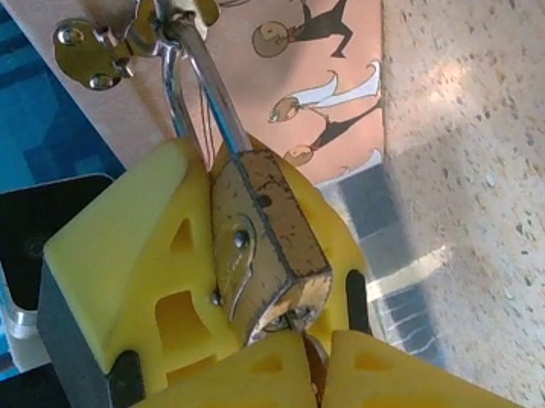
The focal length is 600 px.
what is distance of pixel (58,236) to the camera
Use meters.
0.123
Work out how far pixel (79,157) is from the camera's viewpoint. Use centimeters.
78.2
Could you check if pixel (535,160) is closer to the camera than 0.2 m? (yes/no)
yes
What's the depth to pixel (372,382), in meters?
0.076
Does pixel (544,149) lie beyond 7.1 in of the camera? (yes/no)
no
